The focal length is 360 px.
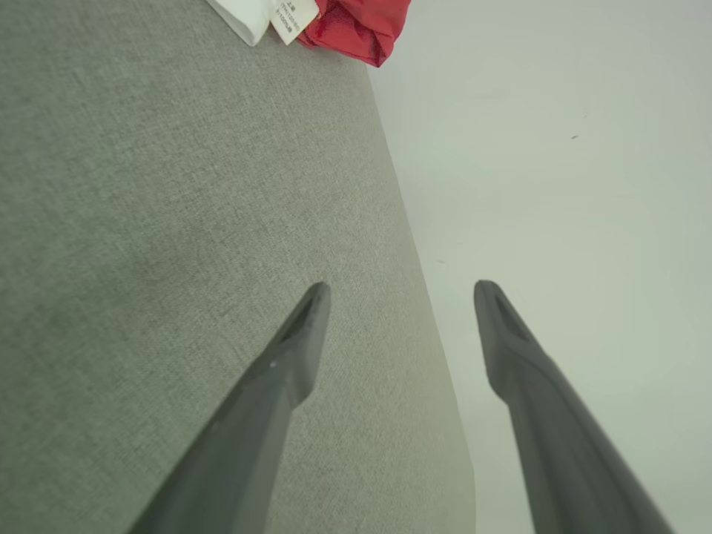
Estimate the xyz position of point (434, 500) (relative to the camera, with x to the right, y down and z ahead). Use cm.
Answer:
(8.7, 26.0, 37.8)

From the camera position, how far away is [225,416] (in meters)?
0.069

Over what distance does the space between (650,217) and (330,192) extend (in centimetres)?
57.4

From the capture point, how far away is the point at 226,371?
0.164m

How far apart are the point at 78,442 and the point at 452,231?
601 millimetres

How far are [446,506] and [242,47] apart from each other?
48.9 centimetres

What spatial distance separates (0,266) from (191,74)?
0.104 m

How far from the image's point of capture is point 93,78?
0.429ft

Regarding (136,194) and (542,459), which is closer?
(542,459)

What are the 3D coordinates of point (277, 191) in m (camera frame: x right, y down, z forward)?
(-0.042, -0.040, 0.203)

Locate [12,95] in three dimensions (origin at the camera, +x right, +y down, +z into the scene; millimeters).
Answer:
(-99, -50, 112)

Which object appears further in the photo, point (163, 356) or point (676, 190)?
point (676, 190)

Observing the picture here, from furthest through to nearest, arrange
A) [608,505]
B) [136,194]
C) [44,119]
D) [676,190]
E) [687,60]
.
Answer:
1. [676,190]
2. [687,60]
3. [136,194]
4. [44,119]
5. [608,505]

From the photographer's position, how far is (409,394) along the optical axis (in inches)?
13.58

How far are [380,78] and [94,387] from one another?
0.560 meters

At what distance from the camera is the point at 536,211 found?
586 millimetres

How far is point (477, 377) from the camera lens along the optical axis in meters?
0.789

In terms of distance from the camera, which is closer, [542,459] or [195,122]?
[542,459]

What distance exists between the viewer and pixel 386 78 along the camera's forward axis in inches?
21.99

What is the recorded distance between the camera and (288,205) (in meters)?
0.209

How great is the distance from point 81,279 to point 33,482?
61 mm

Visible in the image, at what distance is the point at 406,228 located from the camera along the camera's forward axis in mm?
434

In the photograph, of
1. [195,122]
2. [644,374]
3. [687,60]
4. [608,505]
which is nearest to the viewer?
[608,505]
